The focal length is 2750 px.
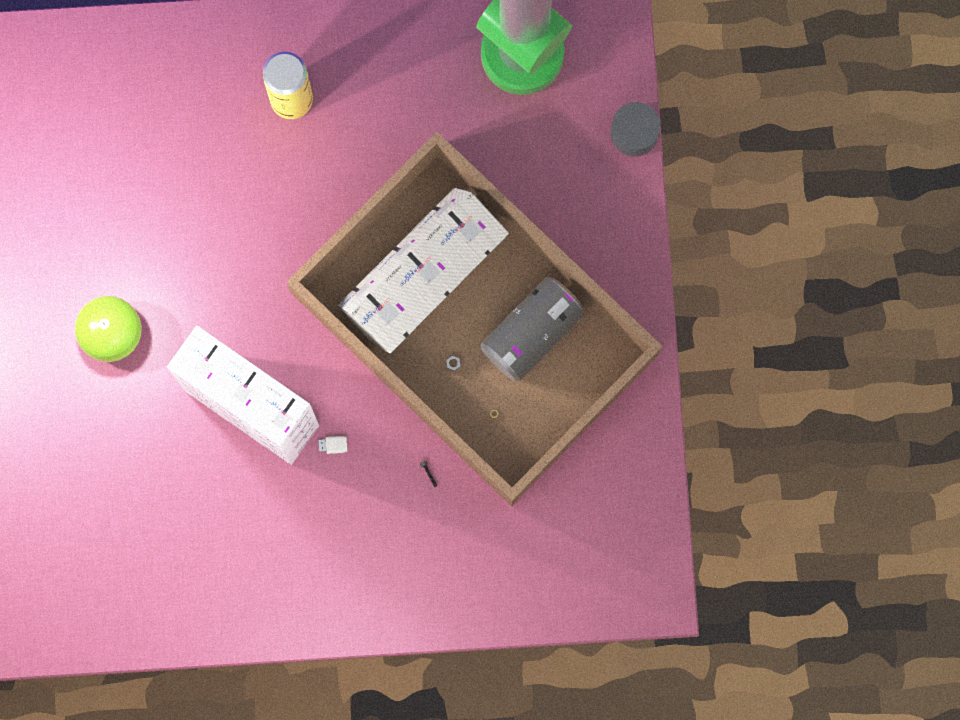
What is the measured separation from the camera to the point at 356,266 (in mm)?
3392

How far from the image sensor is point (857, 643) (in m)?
3.990

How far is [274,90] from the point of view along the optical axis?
10.805ft

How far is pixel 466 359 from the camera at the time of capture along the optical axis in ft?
11.073

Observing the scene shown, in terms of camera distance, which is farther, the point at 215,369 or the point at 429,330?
the point at 429,330

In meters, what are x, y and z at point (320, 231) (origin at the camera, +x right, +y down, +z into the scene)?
(-0.198, -0.159, 3.402)

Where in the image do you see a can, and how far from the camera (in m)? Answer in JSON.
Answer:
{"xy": [288, 85], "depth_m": 3.292}

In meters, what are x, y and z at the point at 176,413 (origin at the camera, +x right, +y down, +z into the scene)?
(-0.372, 0.066, 3.367)

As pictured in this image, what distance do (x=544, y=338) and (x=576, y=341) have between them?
0.236 feet

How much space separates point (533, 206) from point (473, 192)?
0.076 meters

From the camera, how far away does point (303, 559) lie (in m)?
3.340

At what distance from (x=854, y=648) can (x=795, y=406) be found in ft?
1.193

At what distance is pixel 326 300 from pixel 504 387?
24.5 cm

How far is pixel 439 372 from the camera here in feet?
11.064

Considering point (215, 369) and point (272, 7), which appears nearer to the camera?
point (215, 369)

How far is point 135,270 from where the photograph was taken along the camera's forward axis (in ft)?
11.134

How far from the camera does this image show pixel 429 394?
3.368 metres
